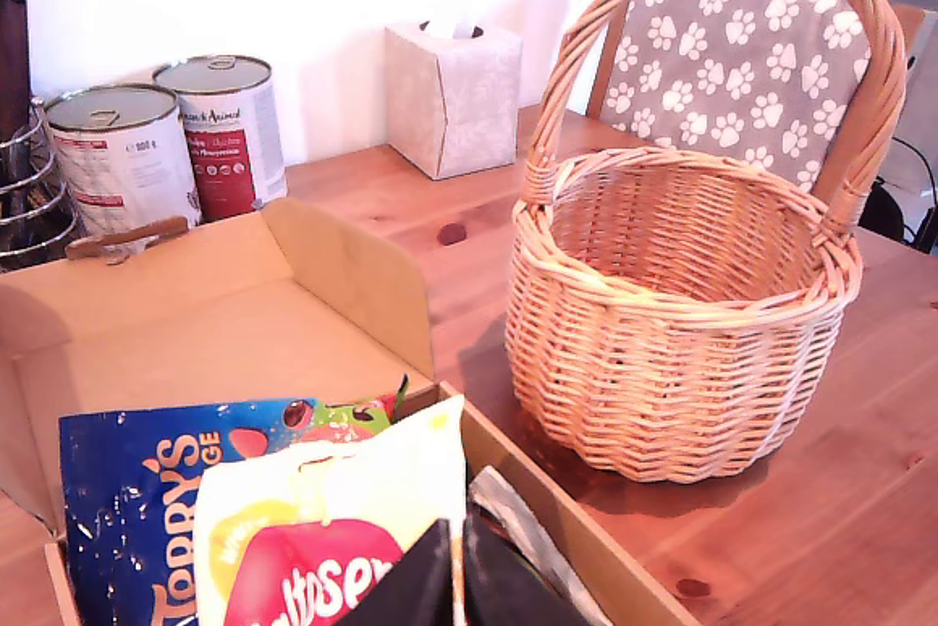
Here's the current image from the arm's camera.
The woven basket at x=691, y=364 stays where it is. Does the box at x=450, y=89 need to be moved left or right to reach it? Answer: right
Does the woven basket at x=691, y=364 lie farther from the camera than the box at x=450, y=89, or closer to it? Answer: closer
Would you say the box at x=450, y=89 is wider than 270 mm? Answer: nope
The direction from the box at x=450, y=89 to the woven basket at x=691, y=364 in the image: down or up? Answer: down
